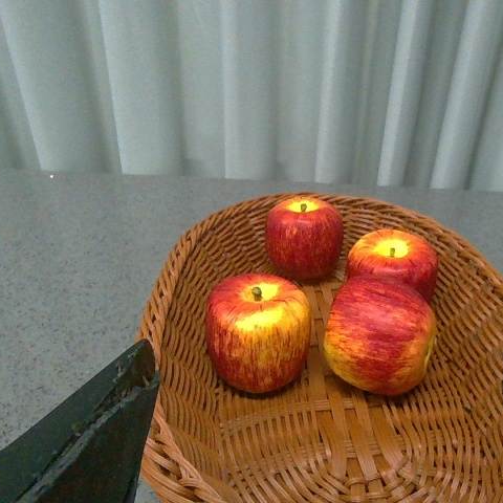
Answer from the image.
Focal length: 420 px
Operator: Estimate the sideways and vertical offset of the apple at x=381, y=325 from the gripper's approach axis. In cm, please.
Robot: 5 to the right, 8 down
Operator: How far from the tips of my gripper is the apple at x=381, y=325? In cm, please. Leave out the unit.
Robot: 14
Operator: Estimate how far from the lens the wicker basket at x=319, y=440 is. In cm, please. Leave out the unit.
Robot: 24
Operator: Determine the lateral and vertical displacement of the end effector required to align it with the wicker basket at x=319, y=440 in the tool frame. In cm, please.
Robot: 1 to the right, 14 down
